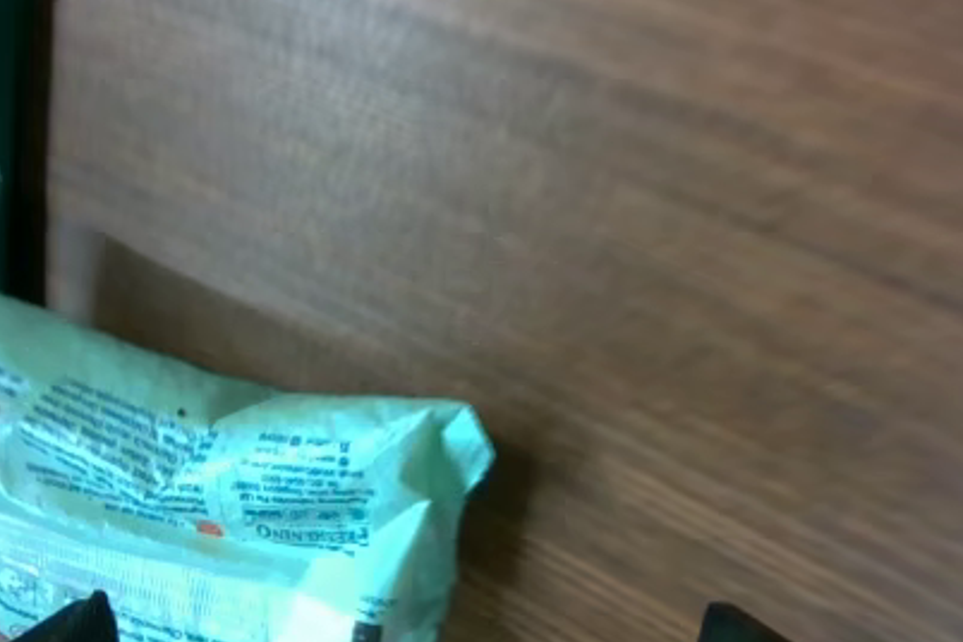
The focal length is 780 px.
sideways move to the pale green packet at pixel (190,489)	37 millimeters left
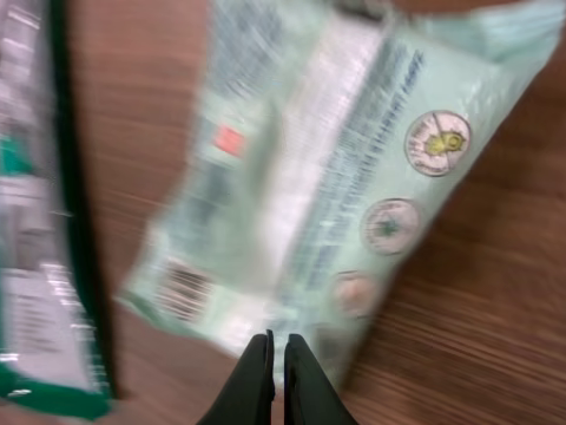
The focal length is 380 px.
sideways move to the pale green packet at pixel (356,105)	22 millimeters right
